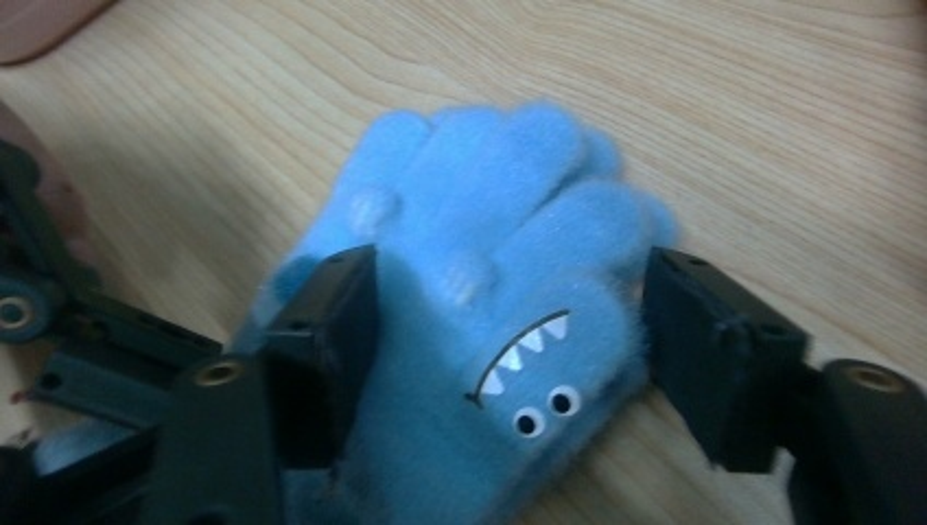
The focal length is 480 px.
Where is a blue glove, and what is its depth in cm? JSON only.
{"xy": [497, 213], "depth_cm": 10.4}
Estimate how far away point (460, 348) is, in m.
0.09
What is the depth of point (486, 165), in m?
0.11
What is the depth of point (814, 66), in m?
0.13
